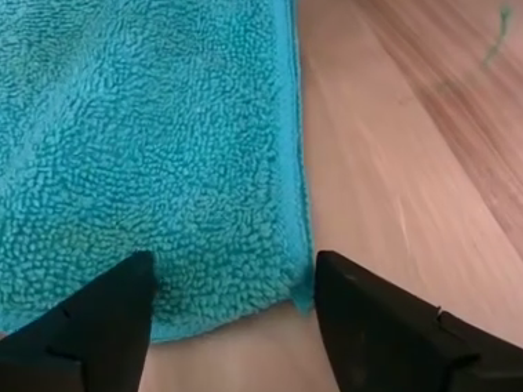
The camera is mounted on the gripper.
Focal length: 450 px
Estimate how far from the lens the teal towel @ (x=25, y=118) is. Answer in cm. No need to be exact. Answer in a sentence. The range from the camera to the teal towel is 15 cm.
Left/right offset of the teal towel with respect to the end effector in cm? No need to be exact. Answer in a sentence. The sideways correction needed to align the end effector with the teal towel is 7 cm to the left.
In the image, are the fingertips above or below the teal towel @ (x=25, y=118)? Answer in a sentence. The fingertips appear below the teal towel @ (x=25, y=118) in the image.
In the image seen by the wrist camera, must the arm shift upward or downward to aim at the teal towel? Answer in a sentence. For the jaws to point directly at the teal towel, the camera frame direction is up.
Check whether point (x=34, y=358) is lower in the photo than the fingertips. Yes.
